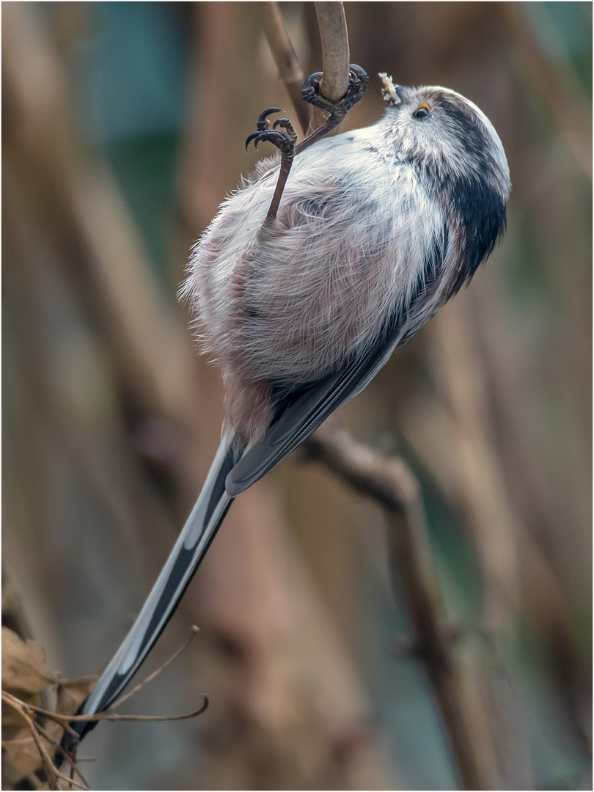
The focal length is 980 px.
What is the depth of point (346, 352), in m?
0.197
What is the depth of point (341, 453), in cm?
22.2
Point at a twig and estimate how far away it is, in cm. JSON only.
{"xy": [158, 671], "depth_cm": 17.9}
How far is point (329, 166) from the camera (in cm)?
19.3
